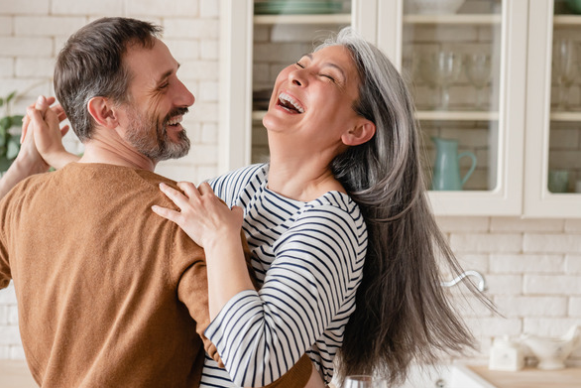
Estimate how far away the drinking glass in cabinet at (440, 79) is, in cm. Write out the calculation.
Opposite edges: (442, 49), (442, 110)
Actual span ≈ 21.7 cm
Span in pixels = 110 − 49 = 61 px
Focal length ≈ 800 px
Distance = focal length × actual span / span in pixels = 800 × 21.7 / 61 = 284.6 cm
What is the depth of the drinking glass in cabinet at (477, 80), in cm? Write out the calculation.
Opposite edges: (478, 52), (480, 109)
Actual span ≈ 20.3 cm
Span in pixels = √((480 − 478)² + (109 − 52)²) = 57 px
Distance = focal length × actual span / span in pixels = 800 × 20.3 / 57 = 284.9 cm
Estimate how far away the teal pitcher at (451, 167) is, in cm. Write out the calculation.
Opposite edges: (452, 139), (452, 191)
Actual span ≈ 18.3 cm
Span in pixels = 191 − 139 = 52 px
Distance = focal length × actual span / span in pixels = 800 × 18.3 / 52 = 281.5 cm
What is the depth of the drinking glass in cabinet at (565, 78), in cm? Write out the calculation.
Opposite edges: (562, 39), (566, 110)
Actual span ≈ 25.1 cm
Span in pixels = √((566 − 562)² + (110 − 39)²) = 71 px
Distance = focal length × actual span / span in pixels = 800 × 25.1 / 71 = 282.8 cm
